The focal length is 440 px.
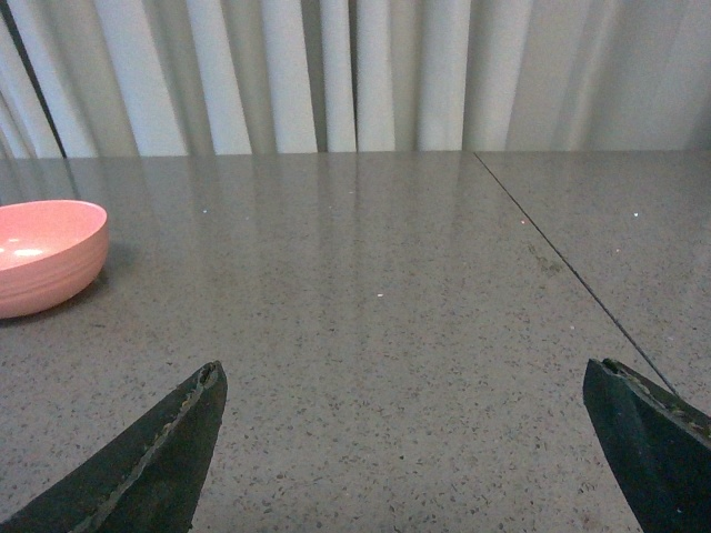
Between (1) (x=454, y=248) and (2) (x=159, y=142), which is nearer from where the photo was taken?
(1) (x=454, y=248)

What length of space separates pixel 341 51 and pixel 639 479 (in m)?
0.674

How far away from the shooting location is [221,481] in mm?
217

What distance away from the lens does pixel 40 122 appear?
27.45 inches

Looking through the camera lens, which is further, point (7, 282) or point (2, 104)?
point (2, 104)

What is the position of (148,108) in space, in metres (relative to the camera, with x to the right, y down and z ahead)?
(-0.323, -0.255, 0.684)

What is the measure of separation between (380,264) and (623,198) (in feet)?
1.133

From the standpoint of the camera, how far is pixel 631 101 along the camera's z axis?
707mm

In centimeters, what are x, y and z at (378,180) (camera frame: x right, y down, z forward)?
(3.0, -12.5, 60.6)

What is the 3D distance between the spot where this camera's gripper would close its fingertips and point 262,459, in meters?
0.159

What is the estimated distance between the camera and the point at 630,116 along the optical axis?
2.356 feet

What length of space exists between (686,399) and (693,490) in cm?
23.7

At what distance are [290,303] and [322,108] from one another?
1.504 feet

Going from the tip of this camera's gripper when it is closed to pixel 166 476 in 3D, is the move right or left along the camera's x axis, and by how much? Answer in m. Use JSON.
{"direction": "left", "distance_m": 0.040}

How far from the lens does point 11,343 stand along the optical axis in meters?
0.311

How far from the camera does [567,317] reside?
332mm

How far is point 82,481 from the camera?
0.065 m

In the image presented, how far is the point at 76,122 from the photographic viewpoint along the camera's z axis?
0.692 m

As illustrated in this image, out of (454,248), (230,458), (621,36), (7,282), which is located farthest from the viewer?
(621,36)

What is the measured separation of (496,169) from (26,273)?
0.571m

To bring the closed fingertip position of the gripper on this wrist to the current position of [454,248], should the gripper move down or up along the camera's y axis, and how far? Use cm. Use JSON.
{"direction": "up", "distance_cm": 4.6}

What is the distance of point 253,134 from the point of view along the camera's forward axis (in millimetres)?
727

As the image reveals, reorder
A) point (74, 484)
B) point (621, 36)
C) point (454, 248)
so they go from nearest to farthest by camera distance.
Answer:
point (74, 484) < point (454, 248) < point (621, 36)

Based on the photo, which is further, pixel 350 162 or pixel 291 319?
pixel 350 162

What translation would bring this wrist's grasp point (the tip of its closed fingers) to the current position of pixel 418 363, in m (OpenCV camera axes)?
(0.033, 0.038, 0.189)

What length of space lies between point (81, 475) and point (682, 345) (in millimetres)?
357

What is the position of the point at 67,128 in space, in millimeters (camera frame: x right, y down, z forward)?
(-458, -228, 695)
